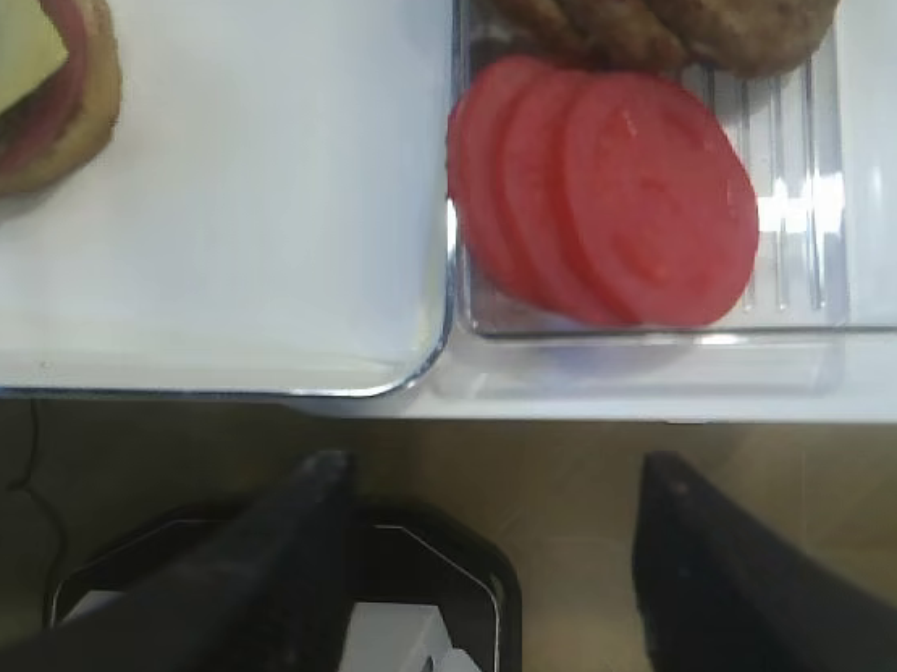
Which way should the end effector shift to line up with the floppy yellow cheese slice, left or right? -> Left
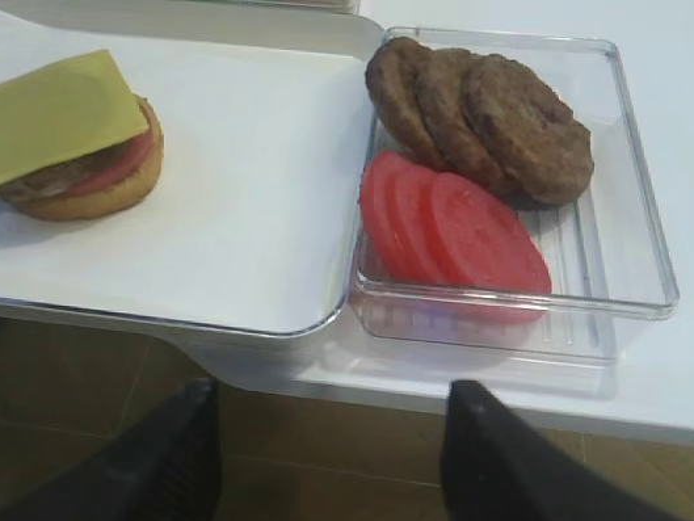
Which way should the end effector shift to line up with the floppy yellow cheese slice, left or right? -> Left
